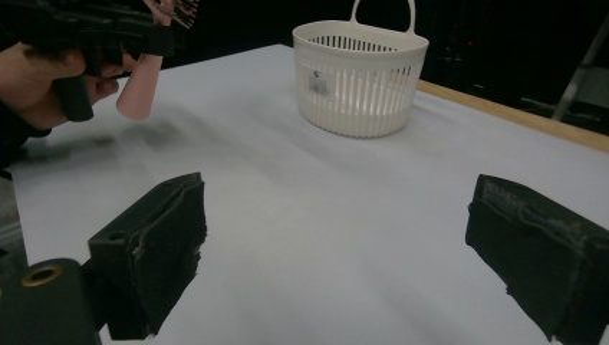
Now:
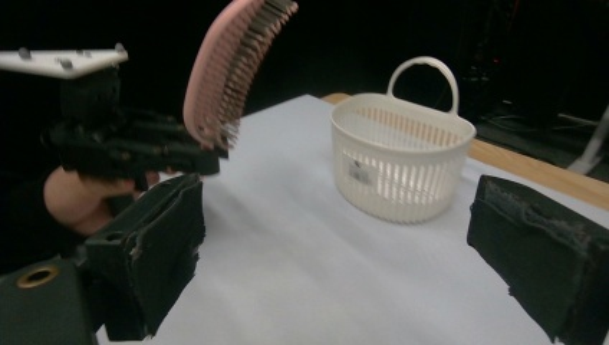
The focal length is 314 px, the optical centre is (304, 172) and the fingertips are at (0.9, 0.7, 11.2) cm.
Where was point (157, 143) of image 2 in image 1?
[108, 14]
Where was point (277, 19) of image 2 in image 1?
out of view
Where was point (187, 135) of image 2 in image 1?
[141, 5]
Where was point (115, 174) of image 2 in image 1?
[62, 44]
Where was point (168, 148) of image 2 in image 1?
[120, 21]
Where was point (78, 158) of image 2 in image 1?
[20, 23]
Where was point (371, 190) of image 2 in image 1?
[329, 102]
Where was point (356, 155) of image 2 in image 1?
[315, 65]
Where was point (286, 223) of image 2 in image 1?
[247, 137]
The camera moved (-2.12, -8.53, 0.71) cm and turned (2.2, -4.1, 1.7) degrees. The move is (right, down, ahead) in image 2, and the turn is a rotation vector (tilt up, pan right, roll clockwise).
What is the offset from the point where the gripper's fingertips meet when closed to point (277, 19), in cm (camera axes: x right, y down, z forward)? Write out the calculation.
In image 1: out of view, so can't triangulate
Depth by eye ≈ 20.2 cm
Right of the camera = (x - centre x) × depth / focal length = (277 - 304) × 20.2 / 314 = -1.7 cm
Down from the camera = (y - centre y) × depth / focal length = (19 - 172) × 20.2 / 314 = -9.8 cm
Offset = (right, down, depth) - fingertips = (-1.7, -9.8, 20.2) - (0.9, 0.7, 11.2) = (-2.6, -10.5, 9.0) cm
Is that point where the fingertips would close? no
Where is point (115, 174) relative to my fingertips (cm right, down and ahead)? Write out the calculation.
In image 1: (62, 44)
Lens distortion: small
Corrected for the turn = (62, 44) rotated by (-2.2, 4.1, -1.7) degrees = (96, 70)
Shift in y = 70 - 174 = -104 px
Pixels from centre = 70 - 172 = -102 px
Depth = (focal length × move down - pixels from centre × move ahead) / shift = (314 × (-8.53) - (-102) × 0.71) / (-104) = (-2678.42 - (-72.42)) / (-104) = -2606 / (-104) = 25.1 cm
Right of the camera = (x - centre x) × depth / focal length = (115 - 304) × 25.1 / 314 = -15.1 cm
Down from the camera = (y - centre y) × depth / focal length = (174 - 172) × 25.1 / 314 = 0.2 cm
Offset = (right, down, depth) - fingertips = (-15.1, 0.2, 25.1) - (0.9, 0.7, 11.2) = (-16.0, -0.5, 13.9) cm
Is that point where the fingertips would close? no
